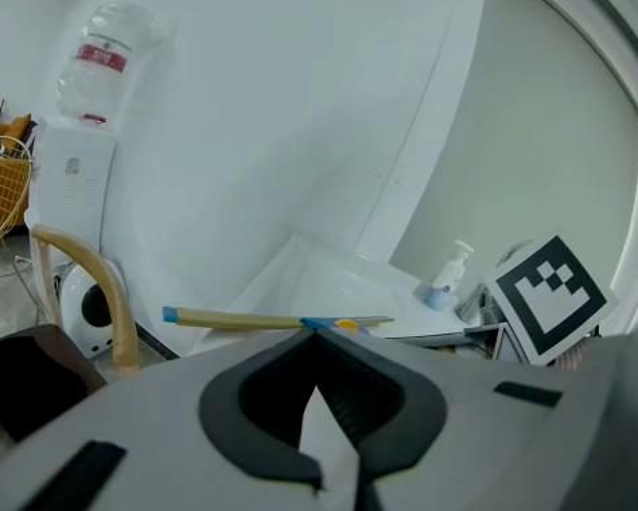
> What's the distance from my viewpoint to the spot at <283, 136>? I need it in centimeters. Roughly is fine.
47 centimetres
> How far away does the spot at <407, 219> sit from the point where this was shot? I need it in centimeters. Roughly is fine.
48 centimetres
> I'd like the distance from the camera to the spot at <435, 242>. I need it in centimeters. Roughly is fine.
64 centimetres
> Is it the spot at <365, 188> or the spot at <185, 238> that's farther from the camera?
the spot at <185, 238>
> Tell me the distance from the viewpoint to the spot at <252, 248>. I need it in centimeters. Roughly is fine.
56 centimetres
